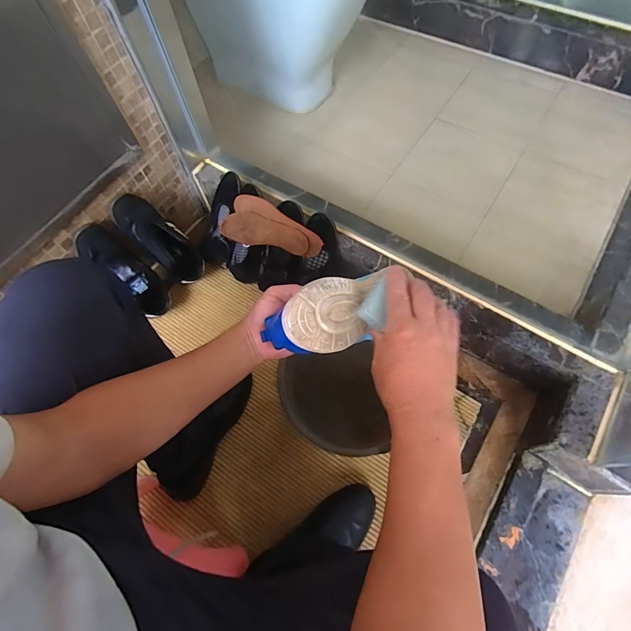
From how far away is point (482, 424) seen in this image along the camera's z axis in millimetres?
796

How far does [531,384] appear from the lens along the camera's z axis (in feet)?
2.63

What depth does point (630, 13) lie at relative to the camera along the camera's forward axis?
118.3 cm

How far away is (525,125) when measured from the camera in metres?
1.19

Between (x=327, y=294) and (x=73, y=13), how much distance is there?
26.77 inches

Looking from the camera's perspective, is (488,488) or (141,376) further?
(488,488)

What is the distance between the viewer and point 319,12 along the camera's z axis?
0.95 m

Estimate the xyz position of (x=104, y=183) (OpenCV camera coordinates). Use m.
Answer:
(-0.462, -0.290, 0.803)

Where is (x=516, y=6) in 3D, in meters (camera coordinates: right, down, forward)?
(0.691, -1.060, 1.255)

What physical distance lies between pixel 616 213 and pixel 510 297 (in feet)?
1.88

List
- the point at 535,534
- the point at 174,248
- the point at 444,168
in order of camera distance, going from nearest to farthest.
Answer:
the point at 535,534
the point at 174,248
the point at 444,168

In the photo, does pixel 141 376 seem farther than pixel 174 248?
No

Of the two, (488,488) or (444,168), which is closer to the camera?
(488,488)

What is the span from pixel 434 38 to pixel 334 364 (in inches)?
56.03

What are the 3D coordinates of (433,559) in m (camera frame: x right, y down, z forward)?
(0.082, 0.171, 0.256)

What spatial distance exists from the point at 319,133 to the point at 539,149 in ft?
2.29

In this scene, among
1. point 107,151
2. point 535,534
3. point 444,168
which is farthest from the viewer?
point 444,168

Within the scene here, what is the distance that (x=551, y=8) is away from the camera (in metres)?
1.23

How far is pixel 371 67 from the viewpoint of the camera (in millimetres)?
1338

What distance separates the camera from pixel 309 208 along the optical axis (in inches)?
35.18

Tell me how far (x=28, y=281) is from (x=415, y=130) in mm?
1185

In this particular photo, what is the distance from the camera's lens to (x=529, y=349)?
0.72 meters

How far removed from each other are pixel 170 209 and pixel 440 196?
775mm
